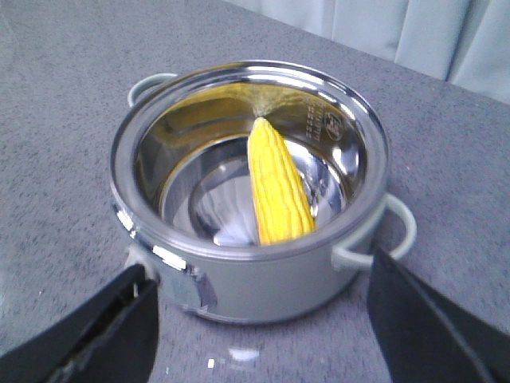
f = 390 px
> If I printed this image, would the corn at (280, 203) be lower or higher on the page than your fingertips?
In the image, the corn at (280, 203) appears higher than the fingertips.
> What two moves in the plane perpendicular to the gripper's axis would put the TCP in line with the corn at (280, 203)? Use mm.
It's 20 mm to the right and 65 mm down in the gripper's frame.
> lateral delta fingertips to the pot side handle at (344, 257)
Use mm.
Should be 61 mm to the right.
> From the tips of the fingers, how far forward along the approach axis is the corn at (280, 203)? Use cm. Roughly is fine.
I'd say 21 cm.
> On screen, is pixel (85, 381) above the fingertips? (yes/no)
No.
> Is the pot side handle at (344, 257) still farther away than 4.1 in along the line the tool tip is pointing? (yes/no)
Yes.
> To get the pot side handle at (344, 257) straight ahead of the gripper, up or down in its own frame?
Shift down.
